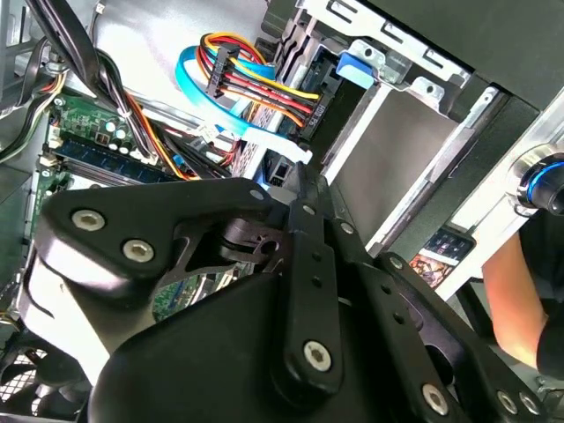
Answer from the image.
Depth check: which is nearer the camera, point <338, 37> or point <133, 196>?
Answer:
point <133, 196>
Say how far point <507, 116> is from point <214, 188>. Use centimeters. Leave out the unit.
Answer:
13.9
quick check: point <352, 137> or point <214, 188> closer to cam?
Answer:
point <214, 188>
